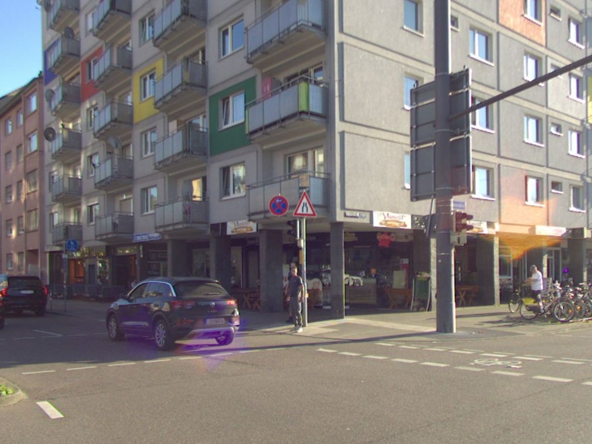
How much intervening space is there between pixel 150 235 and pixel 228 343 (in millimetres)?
16326

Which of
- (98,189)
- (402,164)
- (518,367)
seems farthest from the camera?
(98,189)

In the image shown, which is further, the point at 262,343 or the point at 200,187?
the point at 200,187

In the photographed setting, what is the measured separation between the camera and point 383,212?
769 inches

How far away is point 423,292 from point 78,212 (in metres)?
25.4

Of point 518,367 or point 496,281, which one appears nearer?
point 518,367

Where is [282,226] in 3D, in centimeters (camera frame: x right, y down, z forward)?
(-47, 17, 2016)

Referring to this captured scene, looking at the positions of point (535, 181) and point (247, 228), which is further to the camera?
point (535, 181)

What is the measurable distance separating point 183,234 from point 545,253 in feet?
55.9

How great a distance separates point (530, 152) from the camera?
26379mm

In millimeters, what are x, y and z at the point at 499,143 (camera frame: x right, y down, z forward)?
(8702, -3242, 24639)

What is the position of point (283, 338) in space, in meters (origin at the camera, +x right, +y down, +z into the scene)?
(-0.34, 3.12, 15.46)

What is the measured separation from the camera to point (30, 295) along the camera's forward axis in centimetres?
2253

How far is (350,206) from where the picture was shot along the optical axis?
729 inches

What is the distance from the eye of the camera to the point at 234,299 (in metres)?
12.1

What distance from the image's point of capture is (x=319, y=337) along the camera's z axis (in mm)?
14949

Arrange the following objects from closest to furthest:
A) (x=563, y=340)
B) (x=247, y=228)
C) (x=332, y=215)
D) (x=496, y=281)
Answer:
(x=563, y=340) → (x=332, y=215) → (x=247, y=228) → (x=496, y=281)

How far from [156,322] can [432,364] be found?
19.5 feet

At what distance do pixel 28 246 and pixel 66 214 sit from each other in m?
7.49

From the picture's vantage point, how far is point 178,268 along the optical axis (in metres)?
26.9

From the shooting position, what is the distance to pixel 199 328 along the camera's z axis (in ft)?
37.3

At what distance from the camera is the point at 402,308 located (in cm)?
2361

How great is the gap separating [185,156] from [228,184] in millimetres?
2246
